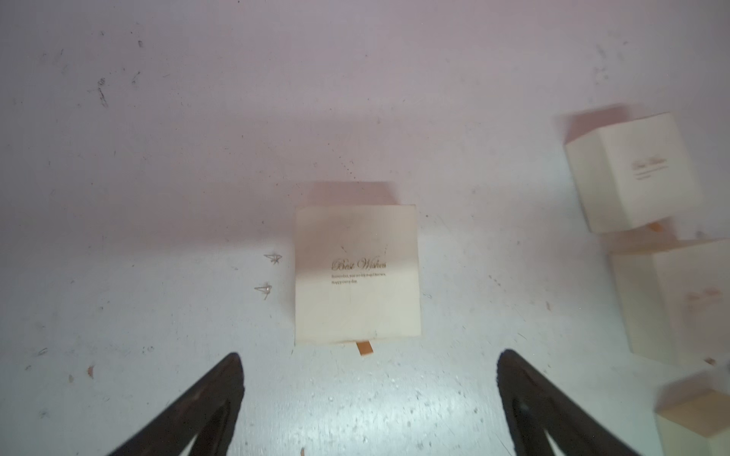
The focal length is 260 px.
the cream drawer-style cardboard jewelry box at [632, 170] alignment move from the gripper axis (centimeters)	24.1 to the right and 2.4 up
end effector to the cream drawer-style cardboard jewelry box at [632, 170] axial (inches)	6.5
